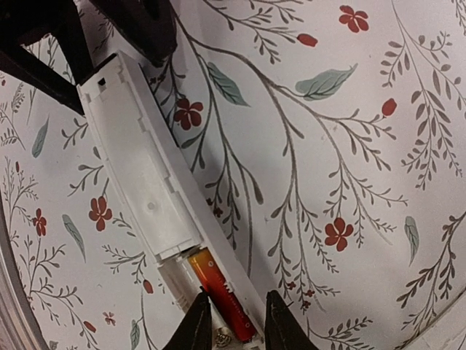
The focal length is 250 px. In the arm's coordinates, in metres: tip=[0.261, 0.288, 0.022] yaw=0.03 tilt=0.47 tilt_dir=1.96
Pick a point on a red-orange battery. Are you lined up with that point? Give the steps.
Red-orange battery: at (212, 280)
Where the gripper would land: (237, 300)
Gap right in the picture ≈ -0.008 m
Gap up in the picture ≈ 0.011 m
Picture right, in the arm's axes = (cos(yaw), sin(yaw)) = (cos(0.03), sin(0.03)) = (1.000, 0.030)
Picture up, in the arm's axes = (-sin(yaw), cos(yaw)) = (-0.030, 1.000)
Move = gap right * picture right + gap up * picture up = -0.008 * (1.000, 0.030) + 0.011 * (-0.030, 1.000) = (-0.008, 0.011) m
New position = tip + move = (0.261, 0.288) + (-0.008, 0.011) = (0.253, 0.299) m
Length of the move = sqrt((-0.008)^2 + 0.011^2) = 0.014 m
Lined up (within 0.02 m)? 0.014 < 0.02, so yes
